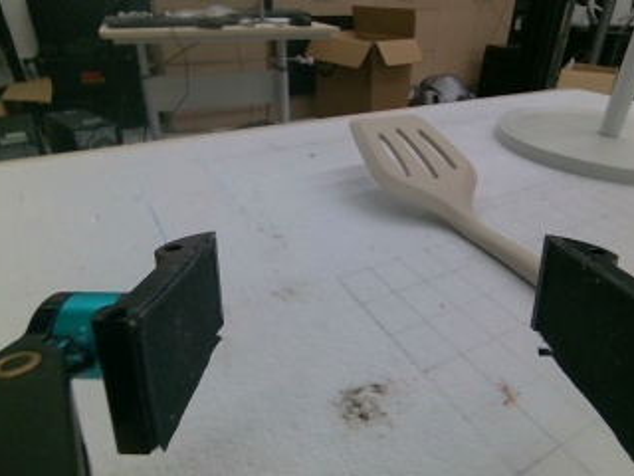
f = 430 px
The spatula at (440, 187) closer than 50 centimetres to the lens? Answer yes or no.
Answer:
Yes.
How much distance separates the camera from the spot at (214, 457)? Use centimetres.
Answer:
14.2 centimetres.
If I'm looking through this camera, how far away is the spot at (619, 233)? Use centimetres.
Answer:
26.6 centimetres.
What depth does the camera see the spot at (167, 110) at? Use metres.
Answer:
1.899 metres.
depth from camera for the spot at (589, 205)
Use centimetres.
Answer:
29.9 centimetres.
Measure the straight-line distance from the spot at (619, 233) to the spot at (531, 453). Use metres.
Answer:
0.190 metres.
